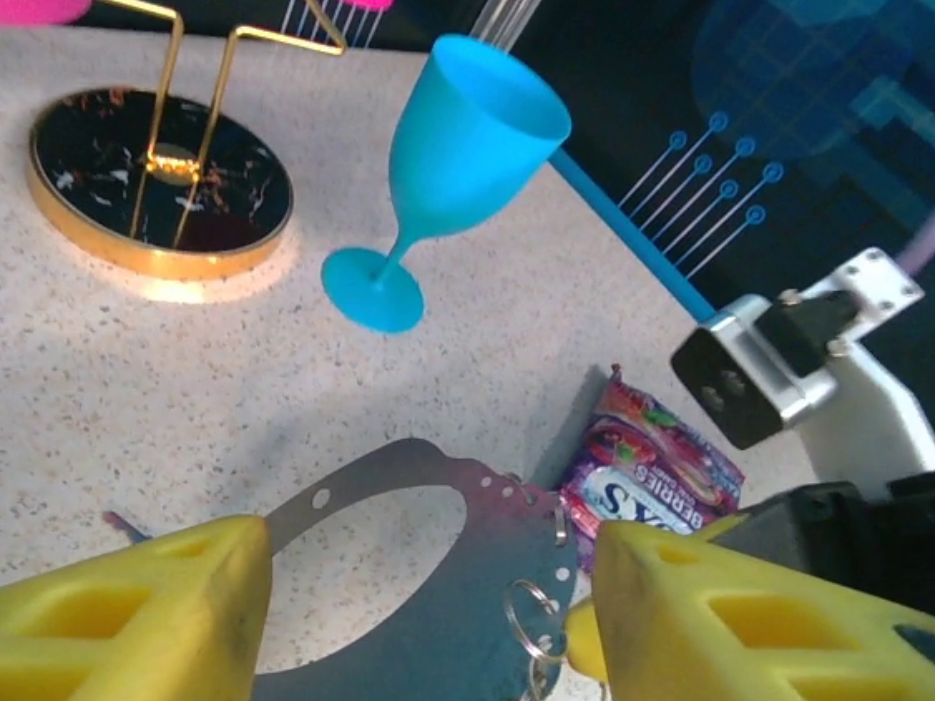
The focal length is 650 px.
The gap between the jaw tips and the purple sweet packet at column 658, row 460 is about 360 mm.
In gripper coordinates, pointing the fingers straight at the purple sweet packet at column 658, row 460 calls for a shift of 146 mm to the right and 198 mm down.
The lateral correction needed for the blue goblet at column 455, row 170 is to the right.
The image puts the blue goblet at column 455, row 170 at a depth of 326 mm.
